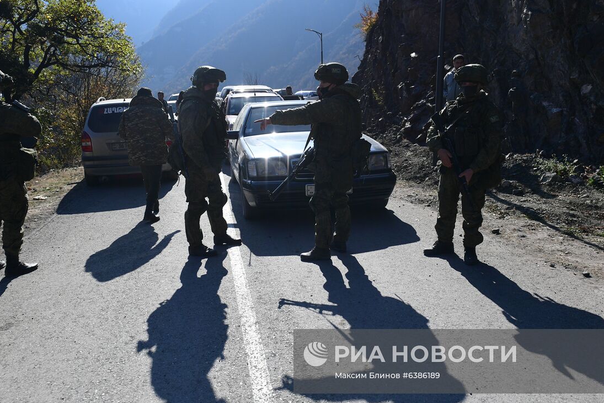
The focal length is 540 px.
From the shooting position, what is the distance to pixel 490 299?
480cm

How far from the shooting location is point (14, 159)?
5595 millimetres

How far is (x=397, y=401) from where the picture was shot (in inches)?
126

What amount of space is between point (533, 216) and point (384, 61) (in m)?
13.7

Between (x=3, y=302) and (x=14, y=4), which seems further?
(x=14, y=4)

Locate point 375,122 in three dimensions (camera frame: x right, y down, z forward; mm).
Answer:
(2580, -2769, 18929)

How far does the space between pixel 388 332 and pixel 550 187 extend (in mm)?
6236

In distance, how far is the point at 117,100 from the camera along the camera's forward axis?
465 inches

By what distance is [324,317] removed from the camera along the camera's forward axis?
4.43 metres

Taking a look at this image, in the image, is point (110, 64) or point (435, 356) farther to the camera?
point (110, 64)

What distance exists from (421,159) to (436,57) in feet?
18.7

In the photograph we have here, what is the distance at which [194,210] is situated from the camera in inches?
247

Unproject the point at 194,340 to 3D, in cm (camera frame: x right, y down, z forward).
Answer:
(-81, 105, 406)

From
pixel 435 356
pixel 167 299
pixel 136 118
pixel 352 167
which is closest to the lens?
pixel 435 356

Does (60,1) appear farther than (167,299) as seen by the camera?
Yes

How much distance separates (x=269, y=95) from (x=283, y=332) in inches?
480

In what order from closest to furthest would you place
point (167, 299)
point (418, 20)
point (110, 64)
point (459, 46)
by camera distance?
point (167, 299)
point (459, 46)
point (418, 20)
point (110, 64)

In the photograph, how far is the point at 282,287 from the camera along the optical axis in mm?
5166

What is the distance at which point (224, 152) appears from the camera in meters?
6.44

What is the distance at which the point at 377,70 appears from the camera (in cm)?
2084

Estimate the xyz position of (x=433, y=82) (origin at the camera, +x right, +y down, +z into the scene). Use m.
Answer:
(3.95, -3.58, 16.19)

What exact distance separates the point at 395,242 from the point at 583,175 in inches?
173

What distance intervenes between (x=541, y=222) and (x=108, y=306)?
573 cm
